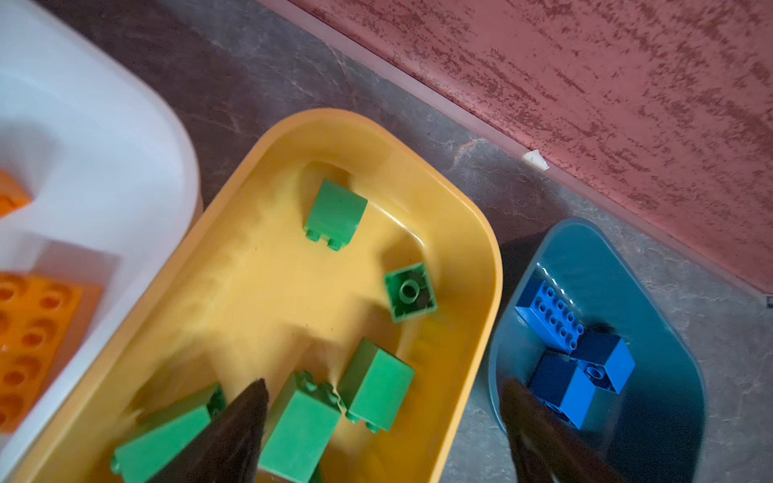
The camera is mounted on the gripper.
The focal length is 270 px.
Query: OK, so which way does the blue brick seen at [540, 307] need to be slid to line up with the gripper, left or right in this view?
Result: left
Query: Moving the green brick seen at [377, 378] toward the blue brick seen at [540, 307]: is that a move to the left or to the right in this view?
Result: right
